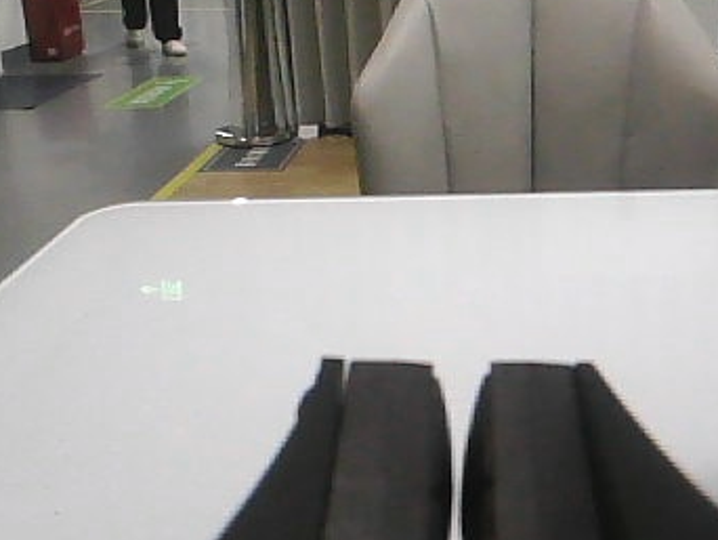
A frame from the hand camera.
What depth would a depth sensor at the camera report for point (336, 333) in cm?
Point (336, 333) sits about 64.7 cm away.
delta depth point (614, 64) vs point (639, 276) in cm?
57.6 cm farther.
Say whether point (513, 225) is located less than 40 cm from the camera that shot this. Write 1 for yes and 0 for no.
0
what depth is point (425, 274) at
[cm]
Its depth is about 72.6 cm.
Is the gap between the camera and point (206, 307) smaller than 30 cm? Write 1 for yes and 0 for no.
0
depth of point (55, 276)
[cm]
I'd say 77.0 cm.
